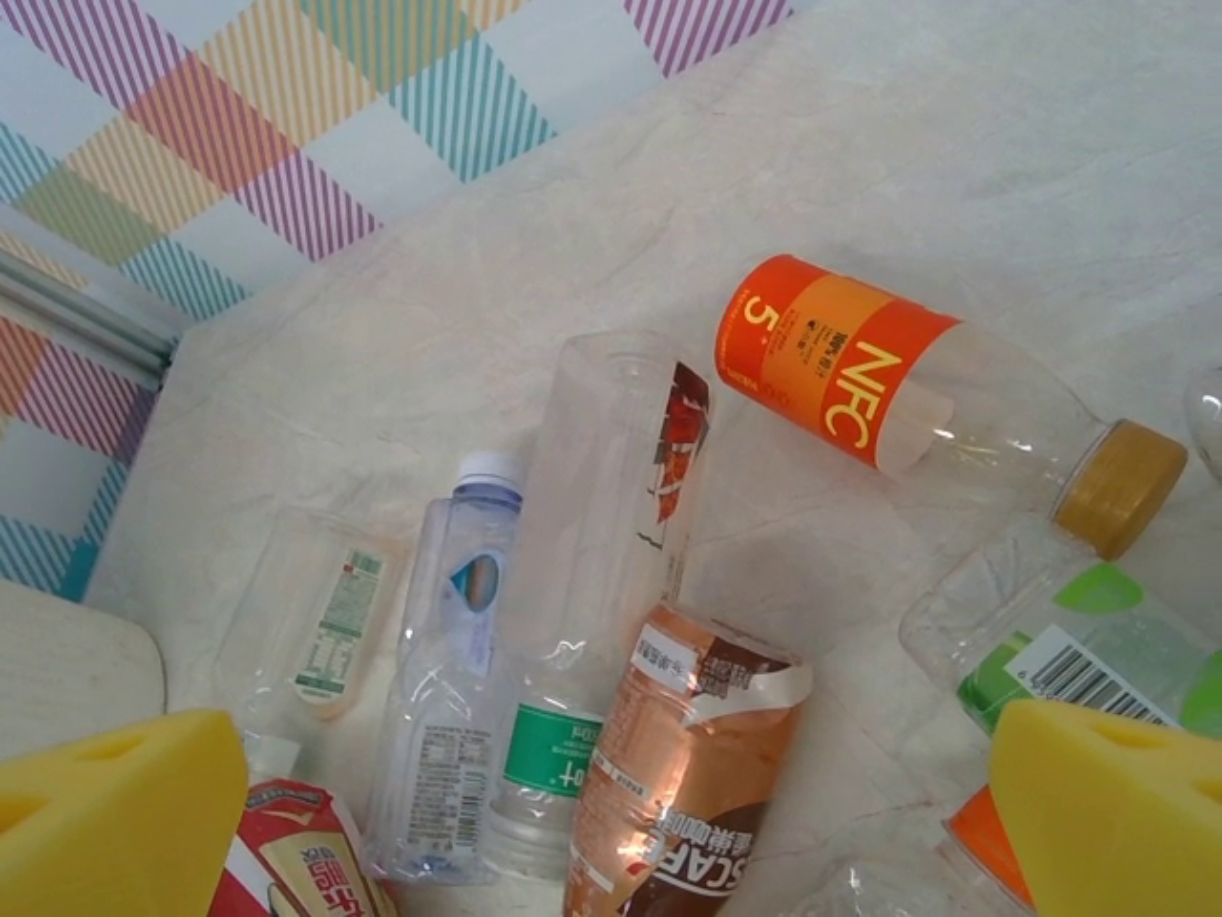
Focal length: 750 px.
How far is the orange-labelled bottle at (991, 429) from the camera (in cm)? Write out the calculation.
Real size ~ 14.9 cm
Edge pixels: (732, 300), (1154, 511)
Size in the image = sqrt((1154 - 732)**2 + (511 - 300)**2) = 472 px
Depth = focal length * real size / size in the image = 750 * 14.9 / 472 = 23.7 cm
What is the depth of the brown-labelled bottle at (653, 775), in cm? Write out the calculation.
Real size ~ 5.5 cm
Edge pixels: (594, 753), (760, 815)
Size in the image = sqrt((760 - 594)**2 + (815 - 753)**2) = 177 px
Depth = focal length * real size / size in the image = 750 * 5.5 / 177 = 23.3 cm
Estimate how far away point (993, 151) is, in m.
0.32
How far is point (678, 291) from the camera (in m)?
0.39
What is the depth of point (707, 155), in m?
0.42
